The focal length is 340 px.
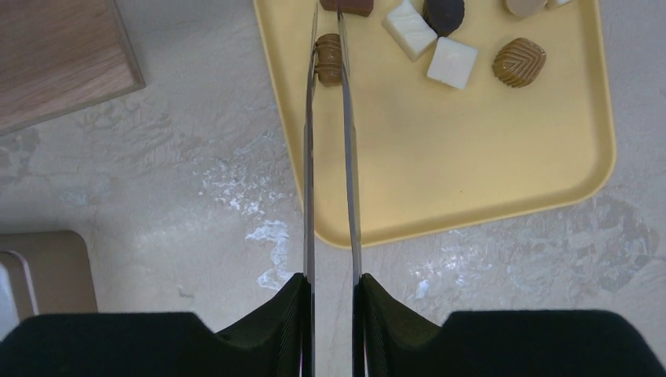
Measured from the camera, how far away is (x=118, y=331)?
0.106 feet

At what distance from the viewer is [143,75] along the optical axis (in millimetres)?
252

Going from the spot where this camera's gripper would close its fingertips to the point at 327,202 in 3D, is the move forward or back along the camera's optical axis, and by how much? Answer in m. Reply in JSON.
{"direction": "forward", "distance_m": 0.109}

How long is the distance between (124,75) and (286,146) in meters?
0.12

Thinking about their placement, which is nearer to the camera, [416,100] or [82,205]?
[416,100]

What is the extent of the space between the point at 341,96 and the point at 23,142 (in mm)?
250

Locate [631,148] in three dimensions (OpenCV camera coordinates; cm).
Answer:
(21.2, -3.2, 24.4)

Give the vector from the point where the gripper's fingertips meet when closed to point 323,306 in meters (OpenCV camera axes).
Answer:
(-0.010, 0.054, 0.124)

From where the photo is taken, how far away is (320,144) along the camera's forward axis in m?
0.25

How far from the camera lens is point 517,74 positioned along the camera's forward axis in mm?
225

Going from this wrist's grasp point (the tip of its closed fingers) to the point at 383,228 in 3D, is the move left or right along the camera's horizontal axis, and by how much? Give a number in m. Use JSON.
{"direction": "right", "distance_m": 0.036}

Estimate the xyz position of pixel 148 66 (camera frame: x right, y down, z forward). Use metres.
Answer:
(-0.142, -0.094, 0.251)

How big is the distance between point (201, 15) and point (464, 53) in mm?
187

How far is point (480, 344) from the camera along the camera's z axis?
3.5cm

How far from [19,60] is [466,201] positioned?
1.115 feet

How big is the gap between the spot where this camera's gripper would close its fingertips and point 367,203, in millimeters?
115

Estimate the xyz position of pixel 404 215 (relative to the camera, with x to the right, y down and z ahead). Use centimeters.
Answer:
(4.9, 1.7, 25.5)

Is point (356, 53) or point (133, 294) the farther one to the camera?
point (133, 294)

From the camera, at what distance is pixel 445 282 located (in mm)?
263

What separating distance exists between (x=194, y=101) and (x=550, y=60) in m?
0.26

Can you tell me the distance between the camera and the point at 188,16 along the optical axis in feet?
0.80

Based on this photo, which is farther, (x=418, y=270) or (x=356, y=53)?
(x=418, y=270)

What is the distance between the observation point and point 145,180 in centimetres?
26.3

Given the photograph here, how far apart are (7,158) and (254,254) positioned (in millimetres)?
208

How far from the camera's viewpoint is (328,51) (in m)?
0.23
